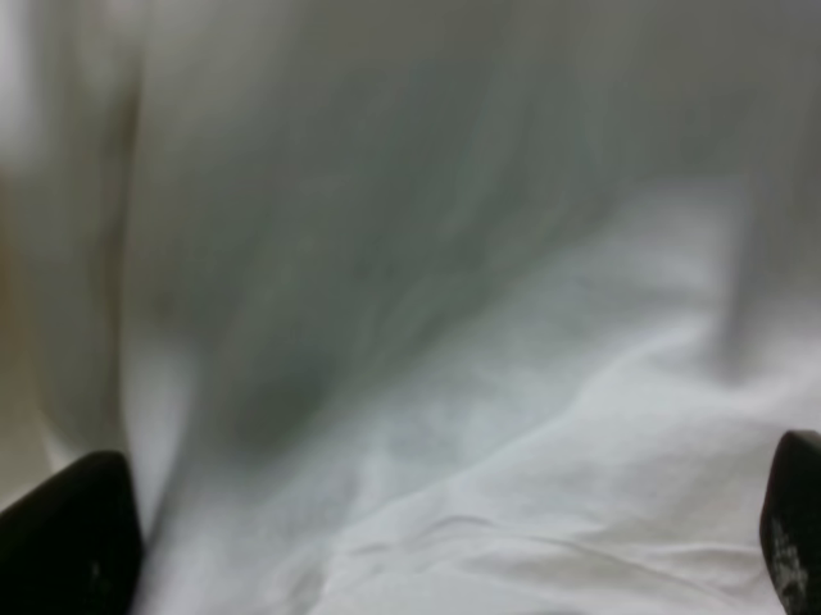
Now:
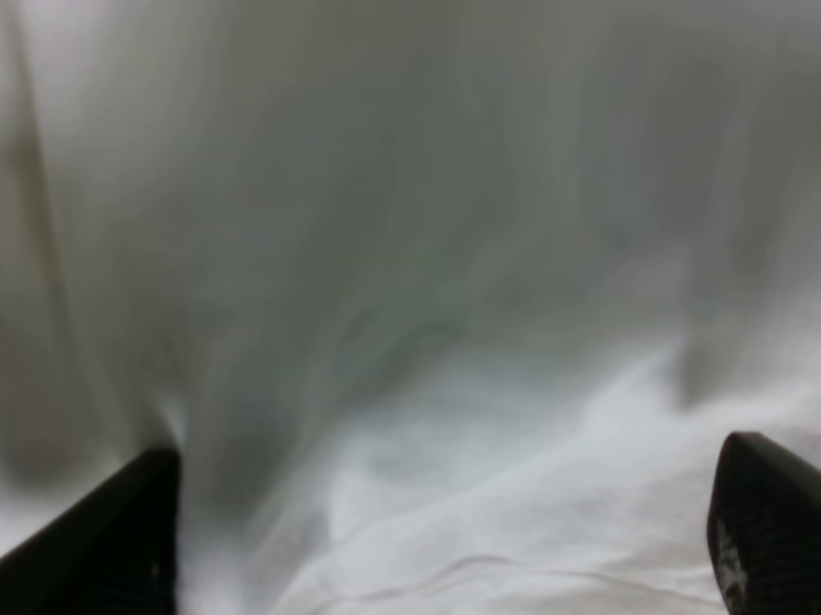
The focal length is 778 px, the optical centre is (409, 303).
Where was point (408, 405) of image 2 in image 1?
[498, 376]
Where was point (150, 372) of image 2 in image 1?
[269, 326]
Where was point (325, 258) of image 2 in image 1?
[440, 232]
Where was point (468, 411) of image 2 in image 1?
[553, 387]
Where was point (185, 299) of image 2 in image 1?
[309, 261]
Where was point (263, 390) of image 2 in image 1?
[368, 351]
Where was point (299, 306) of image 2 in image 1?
[410, 276]
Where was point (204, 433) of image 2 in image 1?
[310, 387]
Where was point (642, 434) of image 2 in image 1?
[711, 422]
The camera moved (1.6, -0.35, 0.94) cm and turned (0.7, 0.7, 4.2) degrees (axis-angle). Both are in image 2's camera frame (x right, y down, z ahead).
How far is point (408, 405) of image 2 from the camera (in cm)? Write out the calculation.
Match in image 1: (498, 376)
Lens distortion: small
With the camera's turn undone = (498, 376) rotated by (-0.7, -0.7, -4.2) degrees = (494, 379)
Shift in x = 494 − 408 = 86 px
Pixels from centre = 494 − 409 = 85 px
Depth = (focal length × move right − pixels from centre × move ahead) ÷ shift = (778 × 1.6 − 85 × 0.94) ÷ 86 = (1244.8 − 79.9) ÷ 86 = 1164.9 ÷ 86 = 13.5 cm
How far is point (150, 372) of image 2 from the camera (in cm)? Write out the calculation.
Match in image 1: (269, 326)
Lens distortion: small
With the camera's turn undone = (269, 326) rotated by (-0.7, -0.7, -4.2) degrees = (262, 346)
Shift in x = 262 − 150 = 112 px
Pixels from centre = 262 − 409 = -147 px
Depth = (focal length × move right − pixels from centre × move ahead) ÷ shift = (778 × 1.6 − (-147) × 0.94) ÷ 112 = (1244.8 − (-138.18)) ÷ 112 = 1382.98 ÷ 112 = 12.3 cm
